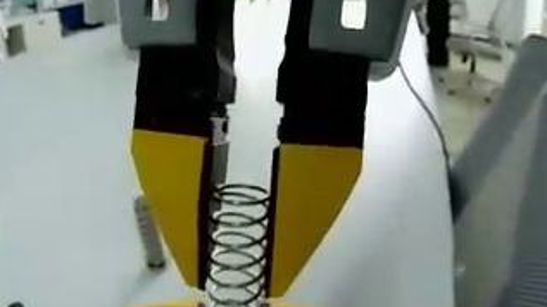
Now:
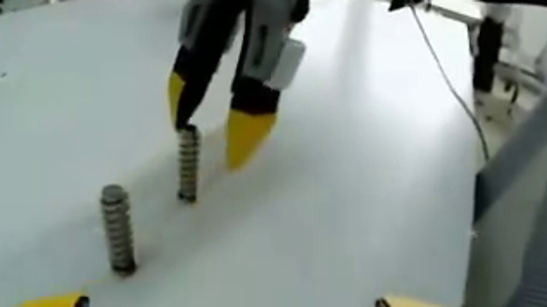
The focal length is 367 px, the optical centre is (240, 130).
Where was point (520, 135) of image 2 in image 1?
[487, 126]
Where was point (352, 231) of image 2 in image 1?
[331, 267]
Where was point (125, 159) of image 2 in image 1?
[90, 231]
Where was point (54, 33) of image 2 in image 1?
[3, 96]
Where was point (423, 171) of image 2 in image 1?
[394, 183]
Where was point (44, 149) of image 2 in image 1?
[9, 232]
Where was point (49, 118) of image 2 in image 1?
[9, 196]
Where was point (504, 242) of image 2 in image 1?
[489, 239]
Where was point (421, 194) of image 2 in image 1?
[395, 208]
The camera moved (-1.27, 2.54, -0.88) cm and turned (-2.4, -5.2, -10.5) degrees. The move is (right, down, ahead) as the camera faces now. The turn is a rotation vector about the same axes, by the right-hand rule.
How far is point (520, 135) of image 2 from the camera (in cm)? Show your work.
Match in image 1: (487, 126)
Lens distortion: too large to triangulate
Depth ≈ 28.4 cm
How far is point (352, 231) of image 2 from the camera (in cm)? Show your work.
Match in image 1: (331, 267)
Lens distortion: too large to triangulate
Depth ≈ 24.5 cm
